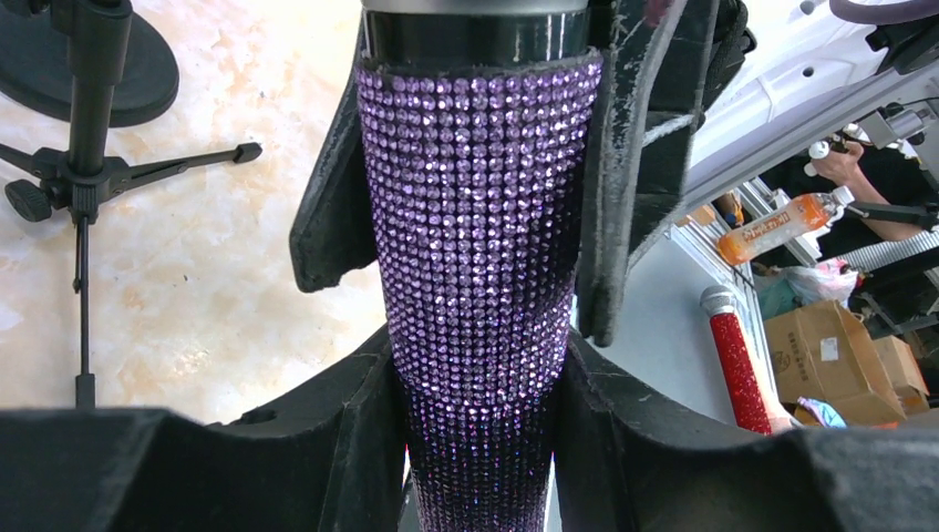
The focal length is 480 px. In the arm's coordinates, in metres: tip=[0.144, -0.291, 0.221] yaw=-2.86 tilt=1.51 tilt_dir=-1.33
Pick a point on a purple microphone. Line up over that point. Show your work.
Purple microphone: pixel (477, 74)
Where the gripper would land: (276, 463)
Gap right in the picture ≈ -0.055 m (as if seen from straight overhead; perspective puts the point's pixel right of the landing spot)
Gap up in the picture ≈ -0.012 m (as if seen from straight overhead; perspective puts the point's pixel above the landing spot)
Picture right, in the arm's axes = (cos(yaw), sin(yaw)) = (cos(-2.86), sin(-2.86)) = (-0.961, -0.278)
Picture up, in the arm's axes = (-sin(yaw), cos(yaw)) = (0.278, -0.961)
Move = gap right * picture right + gap up * picture up = -0.055 * (-0.961, -0.278) + (-0.012) * (0.278, -0.961) = (0.050, 0.027) m
New position = tip + move = (0.144, -0.291) + (0.050, 0.027) = (0.194, -0.264) m
Distance to move = sqrt(0.050^2 + 0.027^2) = 0.057 m
Lined up to begin with (within 0.02 m)? 0.057 >= 0.02, so no
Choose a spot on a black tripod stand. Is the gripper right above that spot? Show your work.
Black tripod stand: pixel (86, 177)
Where the gripper would land: (276, 463)
Gap right in the picture ≈ -0.143 m
Gap up in the picture ≈ 0.112 m
Picture right, in the arm's axes = (cos(yaw), sin(yaw)) = (cos(-2.86), sin(-2.86)) = (-0.961, -0.278)
Picture up, in the arm's axes = (-sin(yaw), cos(yaw)) = (0.278, -0.961)
Move = gap right * picture right + gap up * picture up = -0.143 * (-0.961, -0.278) + 0.112 * (0.278, -0.961) = (0.169, -0.068) m
New position = tip + move = (0.144, -0.291) + (0.169, -0.068) = (0.313, -0.359) m
Distance to move = sqrt(0.169^2 + (-0.068)^2) = 0.182 m
Lined up (within 0.02 m)? 0.182 >= 0.02, so no
